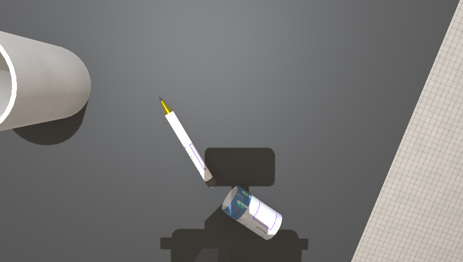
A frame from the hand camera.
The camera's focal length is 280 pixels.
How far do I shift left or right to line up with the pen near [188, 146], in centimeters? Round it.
Left: 4 cm
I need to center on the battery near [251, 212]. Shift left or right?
Right
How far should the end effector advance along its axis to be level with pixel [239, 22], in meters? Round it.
0.20 m
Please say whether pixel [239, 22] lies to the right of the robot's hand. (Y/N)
Y
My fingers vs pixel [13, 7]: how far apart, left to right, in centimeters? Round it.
Left: 22 cm
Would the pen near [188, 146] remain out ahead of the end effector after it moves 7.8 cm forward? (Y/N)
Y
